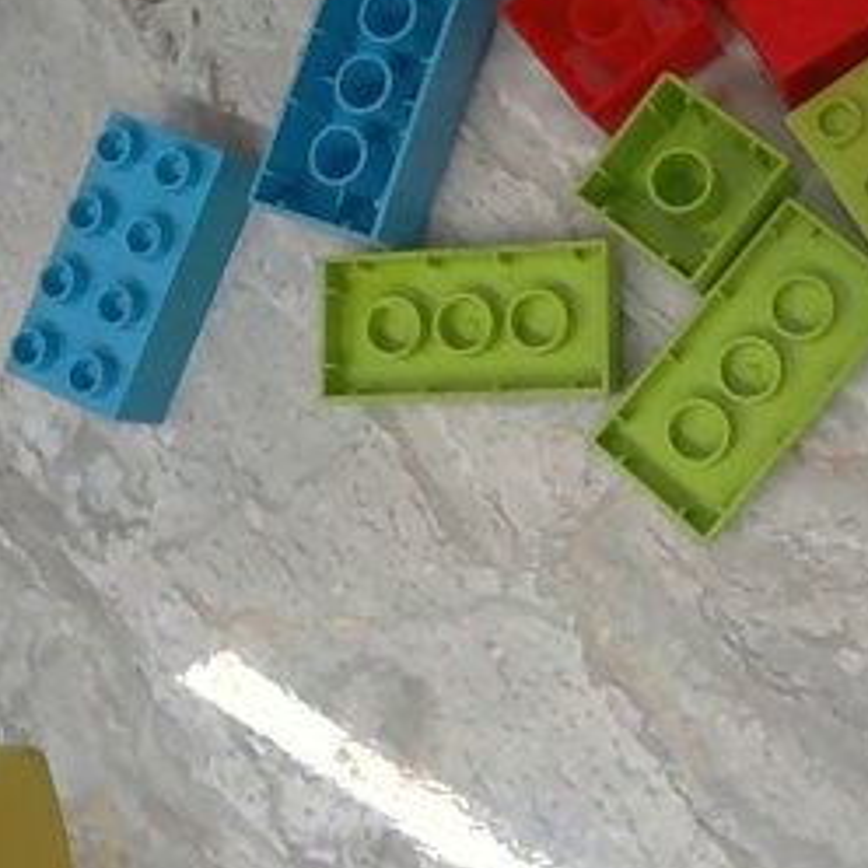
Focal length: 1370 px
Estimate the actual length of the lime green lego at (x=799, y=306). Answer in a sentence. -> Along its longest axis, the lime green lego at (x=799, y=306) measures 0.064 m.
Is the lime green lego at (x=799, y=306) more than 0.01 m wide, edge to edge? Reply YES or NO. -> YES
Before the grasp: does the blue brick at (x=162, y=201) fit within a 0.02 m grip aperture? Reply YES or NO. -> NO
